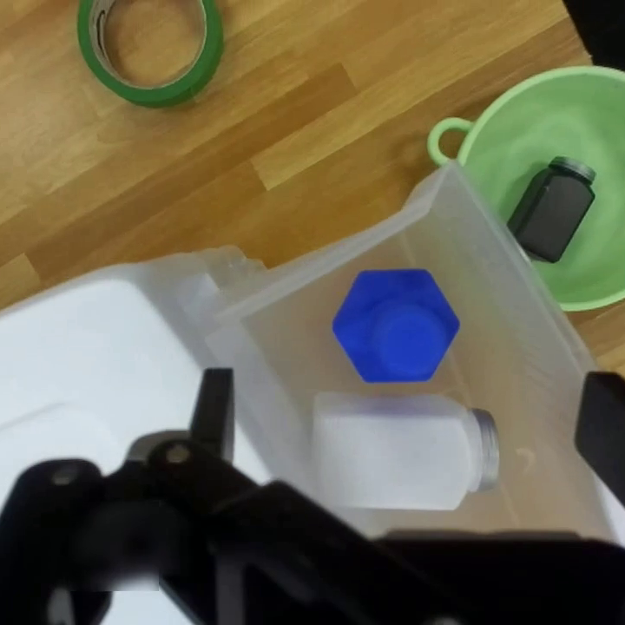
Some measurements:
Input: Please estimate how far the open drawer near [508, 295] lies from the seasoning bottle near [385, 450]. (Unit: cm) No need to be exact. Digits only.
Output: 7
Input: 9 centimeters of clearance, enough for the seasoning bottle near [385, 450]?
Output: Yes.
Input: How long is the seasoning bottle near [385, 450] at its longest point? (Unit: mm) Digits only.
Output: 67
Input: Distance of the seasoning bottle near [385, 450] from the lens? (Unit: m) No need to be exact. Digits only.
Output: 0.23
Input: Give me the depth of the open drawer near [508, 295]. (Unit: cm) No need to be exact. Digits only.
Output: 21
